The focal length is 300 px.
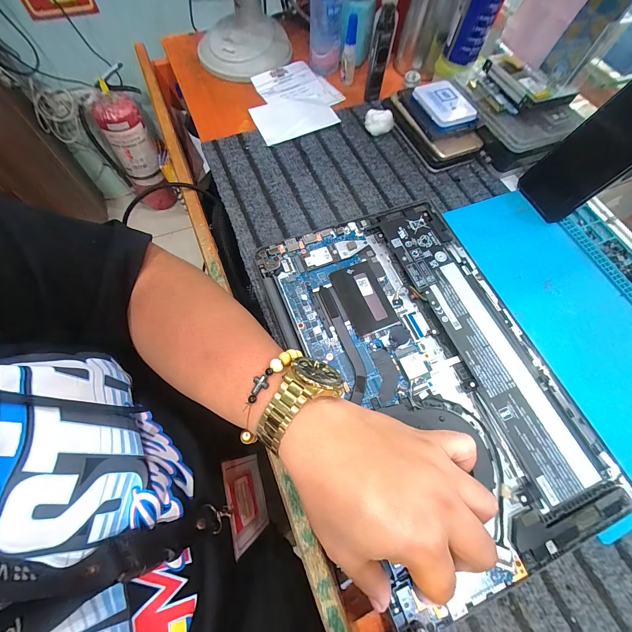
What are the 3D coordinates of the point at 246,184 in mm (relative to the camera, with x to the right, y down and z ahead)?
(-92, -174, 398)

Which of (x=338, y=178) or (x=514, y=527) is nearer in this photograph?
(x=514, y=527)

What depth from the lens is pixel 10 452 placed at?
166 mm

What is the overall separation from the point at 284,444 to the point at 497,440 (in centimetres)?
20.0

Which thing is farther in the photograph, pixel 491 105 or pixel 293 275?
pixel 491 105

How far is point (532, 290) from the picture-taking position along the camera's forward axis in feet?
1.134

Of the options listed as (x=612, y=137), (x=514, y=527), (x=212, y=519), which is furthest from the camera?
(x=612, y=137)

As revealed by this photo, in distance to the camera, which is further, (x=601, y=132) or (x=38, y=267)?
(x=601, y=132)

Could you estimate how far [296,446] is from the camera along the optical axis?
194 millimetres

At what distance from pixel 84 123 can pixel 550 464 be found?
1.478 meters

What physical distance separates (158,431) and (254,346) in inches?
6.42

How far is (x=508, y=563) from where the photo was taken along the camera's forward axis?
9.08 inches

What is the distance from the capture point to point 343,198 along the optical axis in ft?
1.291

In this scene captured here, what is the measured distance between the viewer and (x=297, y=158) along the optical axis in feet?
1.375

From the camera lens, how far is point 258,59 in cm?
47.4

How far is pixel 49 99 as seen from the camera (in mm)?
976

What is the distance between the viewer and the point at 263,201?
0.388 m

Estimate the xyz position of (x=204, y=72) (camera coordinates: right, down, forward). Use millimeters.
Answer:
(-184, -404, 498)

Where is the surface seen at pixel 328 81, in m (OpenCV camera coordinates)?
(0.021, -0.386, 0.495)

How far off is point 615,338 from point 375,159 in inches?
14.00

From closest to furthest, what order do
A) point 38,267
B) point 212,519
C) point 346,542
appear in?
point 346,542, point 38,267, point 212,519

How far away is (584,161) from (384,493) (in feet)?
1.403

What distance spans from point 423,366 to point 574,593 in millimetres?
206
